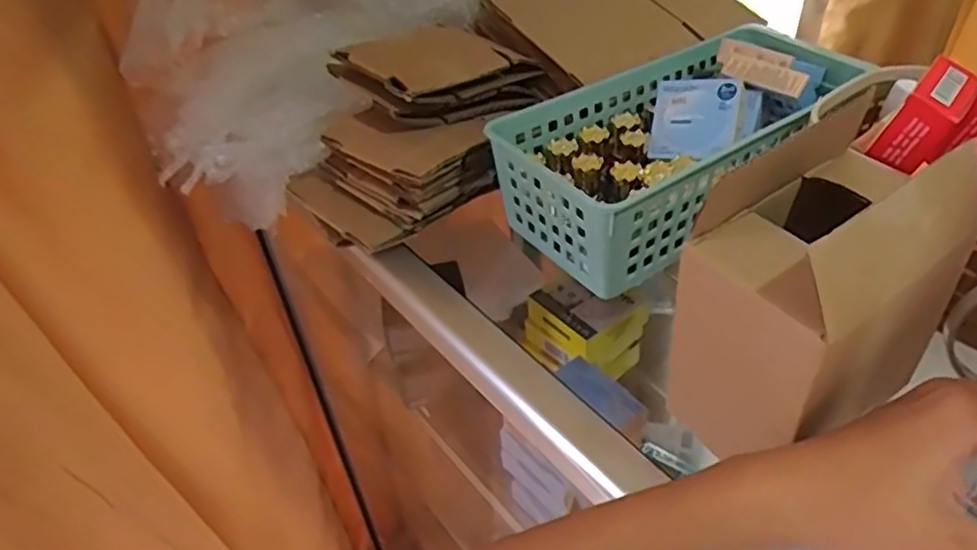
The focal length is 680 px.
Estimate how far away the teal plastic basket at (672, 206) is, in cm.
53.9
